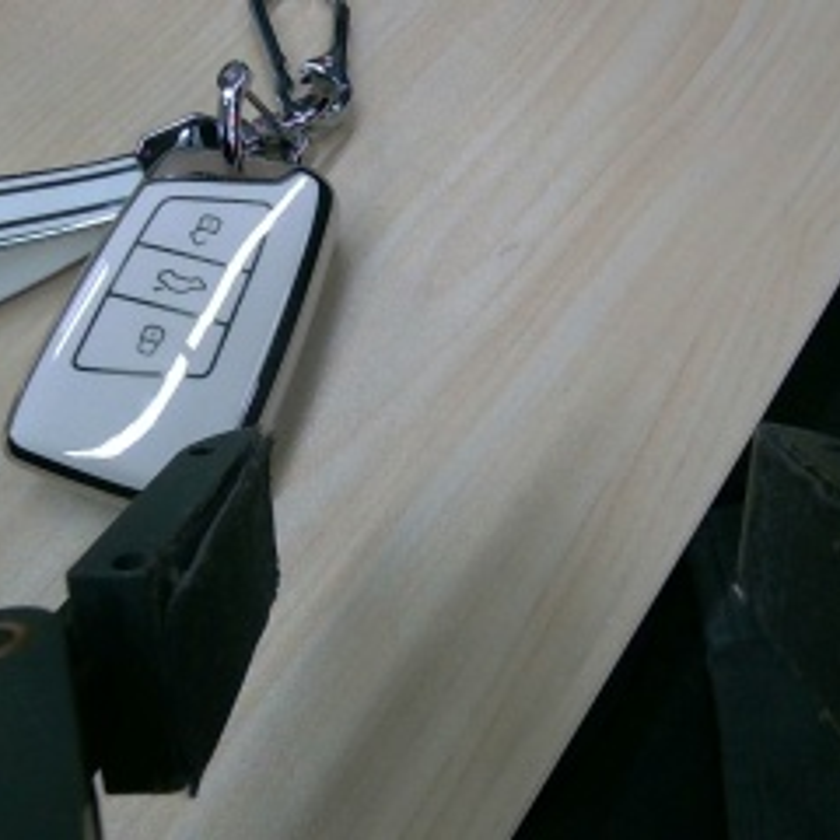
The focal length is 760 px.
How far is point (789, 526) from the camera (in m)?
0.09
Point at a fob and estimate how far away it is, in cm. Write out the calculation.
Location: (169, 348)
Edges: (113, 488), (240, 170)
Size in the image = sqrt((240 - 113)^2 + (488 - 170)^2) = 342 px
Physical size ≈ 6.0 cm
Distance from the camera = focal length * physical size / size in the image = 760 * 6.0 / 342 = 13.3 cm
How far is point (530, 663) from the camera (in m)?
0.13
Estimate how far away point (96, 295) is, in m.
0.13
